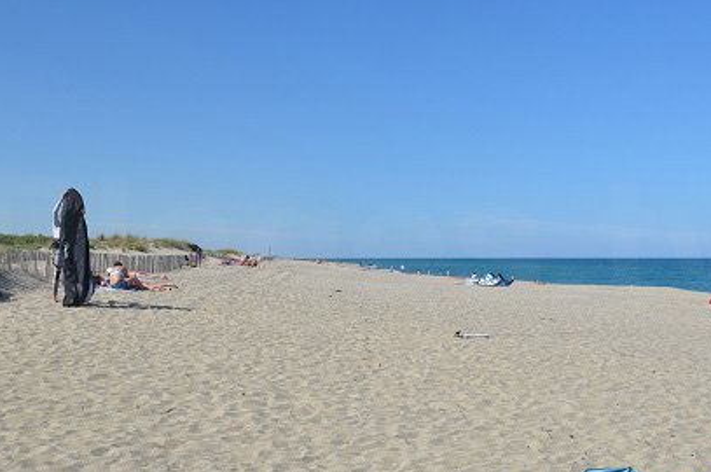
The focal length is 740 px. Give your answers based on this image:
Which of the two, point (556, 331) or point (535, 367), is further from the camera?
point (556, 331)

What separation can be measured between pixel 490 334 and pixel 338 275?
1123 inches

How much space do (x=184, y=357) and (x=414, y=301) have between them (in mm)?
11972

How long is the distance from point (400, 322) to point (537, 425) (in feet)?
25.4

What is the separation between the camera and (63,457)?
17.0 ft

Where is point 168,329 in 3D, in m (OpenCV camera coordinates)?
(-2.93, 1.47, 11.54)

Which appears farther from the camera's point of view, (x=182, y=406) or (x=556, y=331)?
(x=556, y=331)

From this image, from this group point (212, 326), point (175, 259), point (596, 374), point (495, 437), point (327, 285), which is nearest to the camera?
point (495, 437)

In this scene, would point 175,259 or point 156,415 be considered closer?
point 156,415

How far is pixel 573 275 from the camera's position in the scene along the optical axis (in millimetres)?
72184

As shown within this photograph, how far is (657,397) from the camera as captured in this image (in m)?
7.83

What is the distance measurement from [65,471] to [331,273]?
38392 mm

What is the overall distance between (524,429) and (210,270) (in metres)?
29.1

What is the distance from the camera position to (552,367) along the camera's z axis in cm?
949

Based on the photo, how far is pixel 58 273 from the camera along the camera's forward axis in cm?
1422

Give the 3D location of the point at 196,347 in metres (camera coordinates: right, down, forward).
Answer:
(-2.16, 1.51, 9.98)

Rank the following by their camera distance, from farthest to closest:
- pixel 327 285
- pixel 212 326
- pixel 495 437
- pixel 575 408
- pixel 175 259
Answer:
pixel 175 259 → pixel 327 285 → pixel 212 326 → pixel 575 408 → pixel 495 437

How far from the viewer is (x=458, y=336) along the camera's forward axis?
481 inches

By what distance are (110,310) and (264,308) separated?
10.7ft

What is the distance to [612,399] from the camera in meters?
7.67

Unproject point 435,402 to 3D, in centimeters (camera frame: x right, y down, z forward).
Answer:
(79, 165, 729)

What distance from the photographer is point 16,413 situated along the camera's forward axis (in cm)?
621

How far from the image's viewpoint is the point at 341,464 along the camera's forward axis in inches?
207
